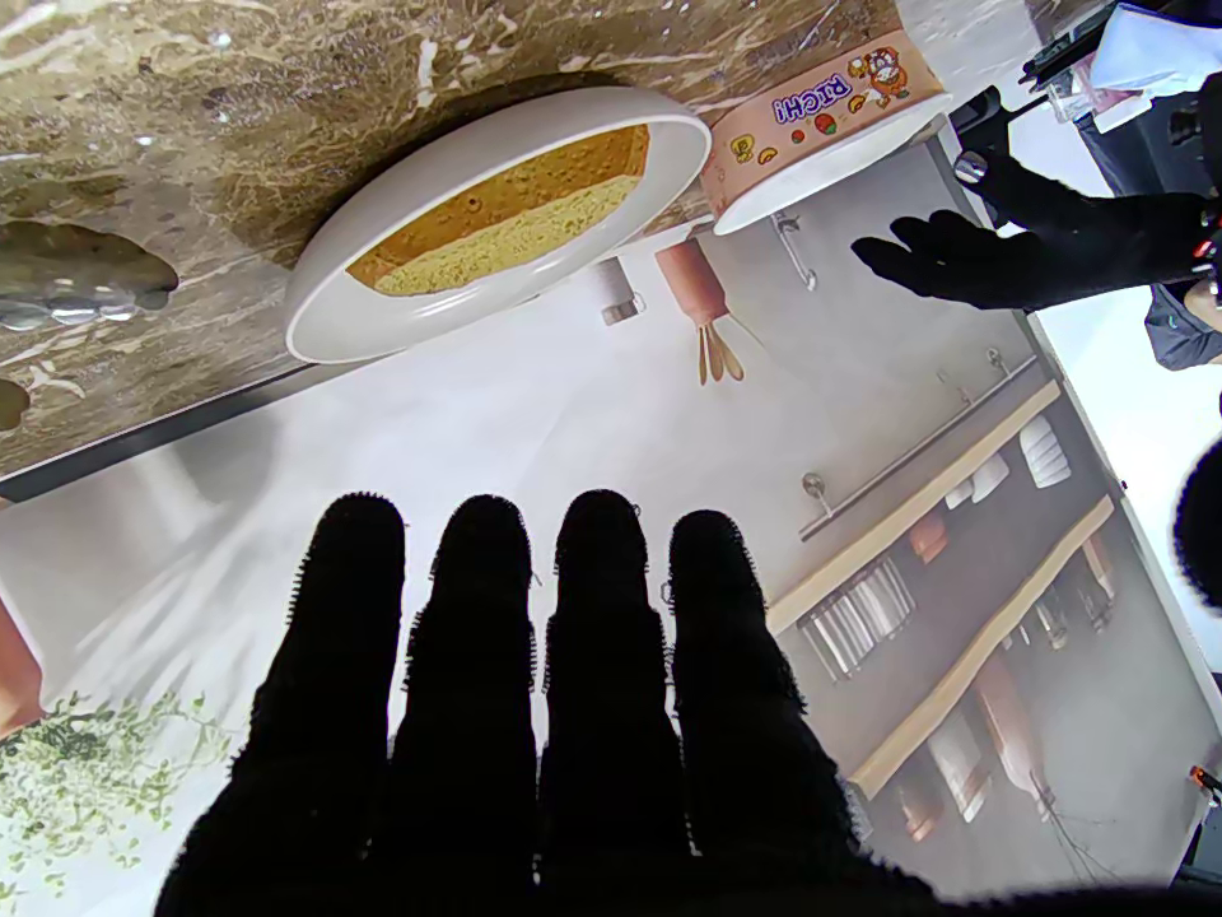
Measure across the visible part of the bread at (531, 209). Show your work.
Real span ~ 15.7 cm
Opposite edges: (368, 285), (646, 156)
Span in pixels = sqrt((646 - 368)**2 + (285 - 156)**2) = 306 px
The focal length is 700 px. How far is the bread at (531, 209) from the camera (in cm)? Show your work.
Distance = focal length * real span / span in pixels = 700 * 15.7 / 306 = 35.9 cm
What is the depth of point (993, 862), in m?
0.884
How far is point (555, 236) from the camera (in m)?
0.403
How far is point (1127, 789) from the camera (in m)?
1.043
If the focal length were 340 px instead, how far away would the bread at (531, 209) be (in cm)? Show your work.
Distance = focal length * real span / span in pixels = 340 * 15.7 / 306 = 17.4 cm
